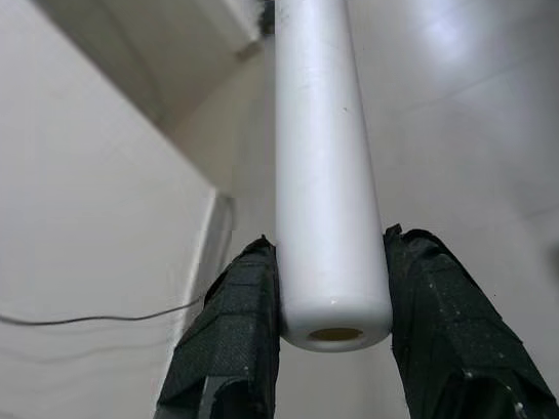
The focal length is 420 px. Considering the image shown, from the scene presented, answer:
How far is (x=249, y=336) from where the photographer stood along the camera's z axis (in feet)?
0.21

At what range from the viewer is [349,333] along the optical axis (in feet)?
0.28

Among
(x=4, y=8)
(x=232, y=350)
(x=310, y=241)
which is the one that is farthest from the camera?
(x=4, y=8)

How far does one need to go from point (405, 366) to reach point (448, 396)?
0.66 inches

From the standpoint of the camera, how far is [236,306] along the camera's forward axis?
0.07 metres

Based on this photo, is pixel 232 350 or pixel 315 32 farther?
pixel 315 32

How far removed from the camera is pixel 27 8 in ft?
3.14

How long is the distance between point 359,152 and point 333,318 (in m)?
0.04

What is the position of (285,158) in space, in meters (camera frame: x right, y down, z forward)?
(0.002, -0.013, 0.102)

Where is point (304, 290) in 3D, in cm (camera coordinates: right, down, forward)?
(0.5, 1.6, 8.4)

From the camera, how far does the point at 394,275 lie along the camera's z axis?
0.289 ft

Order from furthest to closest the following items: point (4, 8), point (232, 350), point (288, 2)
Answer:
point (4, 8)
point (288, 2)
point (232, 350)

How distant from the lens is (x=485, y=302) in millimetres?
68

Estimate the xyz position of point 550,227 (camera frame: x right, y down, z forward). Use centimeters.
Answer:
(57.0, 3.9, 84.3)

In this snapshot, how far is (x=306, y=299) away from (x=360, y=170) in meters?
0.04

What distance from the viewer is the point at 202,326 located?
0.231 feet

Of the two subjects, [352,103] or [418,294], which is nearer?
[418,294]

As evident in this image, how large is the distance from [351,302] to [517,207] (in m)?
0.97

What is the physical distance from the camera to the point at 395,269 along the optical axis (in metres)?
0.09

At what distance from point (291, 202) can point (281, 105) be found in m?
0.03

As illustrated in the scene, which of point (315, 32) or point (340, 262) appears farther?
point (315, 32)

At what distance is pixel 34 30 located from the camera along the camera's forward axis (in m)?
0.96
